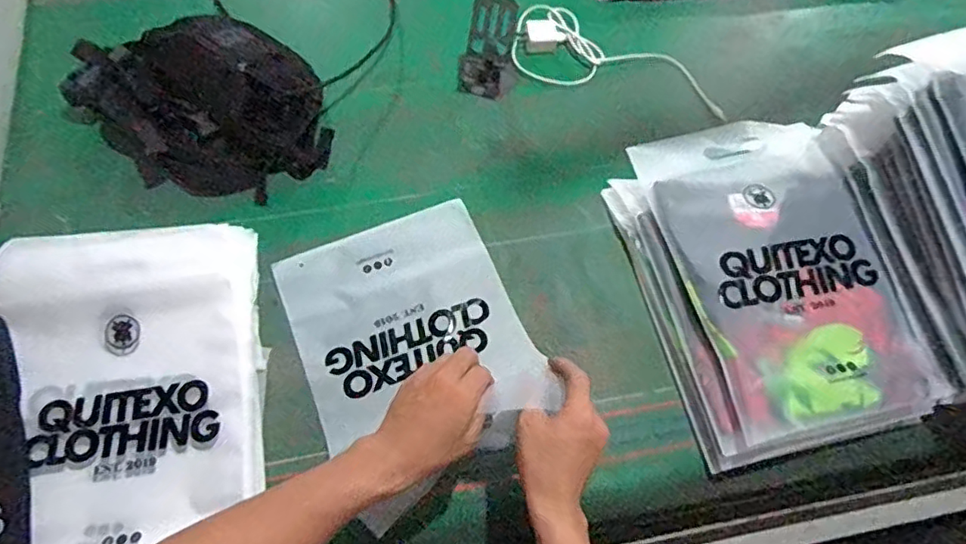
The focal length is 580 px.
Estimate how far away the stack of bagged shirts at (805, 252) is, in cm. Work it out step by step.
Edge pixels: (713, 127), (834, 441)
Physical size ≈ 38.6 cm
Size in pixels = √((834 − 713)² + (441 − 127)²) = 337 px
Distance from the camera = focal length × physical size ÷ size in pixels = 580 × 38.6 ÷ 337 = 66.4 cm
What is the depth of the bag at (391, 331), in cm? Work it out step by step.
Edge pixels: (412, 213), (495, 449)
Physical size ≈ 27.1 cm
Size in pixels = √((495 − 412)² + (449 − 213)²) = 250 px
Distance from the camera = focal length × physical size ÷ size in pixels = 580 × 27.1 ÷ 250 = 62.9 cm
